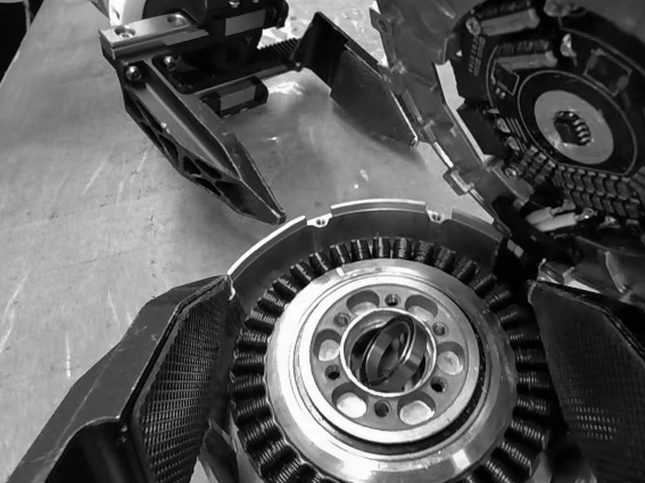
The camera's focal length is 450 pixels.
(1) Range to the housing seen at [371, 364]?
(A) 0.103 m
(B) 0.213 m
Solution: A
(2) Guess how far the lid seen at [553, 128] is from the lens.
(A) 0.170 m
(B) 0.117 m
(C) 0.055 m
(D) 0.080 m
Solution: D
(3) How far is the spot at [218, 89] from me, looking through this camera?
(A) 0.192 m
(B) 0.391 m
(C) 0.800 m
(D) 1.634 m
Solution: A
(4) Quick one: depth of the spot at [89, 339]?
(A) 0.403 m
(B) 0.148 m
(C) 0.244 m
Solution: B
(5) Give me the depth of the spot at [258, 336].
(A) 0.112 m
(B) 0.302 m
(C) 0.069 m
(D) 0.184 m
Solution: A
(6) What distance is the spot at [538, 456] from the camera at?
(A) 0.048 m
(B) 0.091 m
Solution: B
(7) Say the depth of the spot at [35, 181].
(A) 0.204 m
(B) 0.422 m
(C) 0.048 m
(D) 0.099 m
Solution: A
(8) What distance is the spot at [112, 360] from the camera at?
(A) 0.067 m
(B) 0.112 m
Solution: A
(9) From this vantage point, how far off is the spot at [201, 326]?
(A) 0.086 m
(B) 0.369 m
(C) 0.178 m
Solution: A
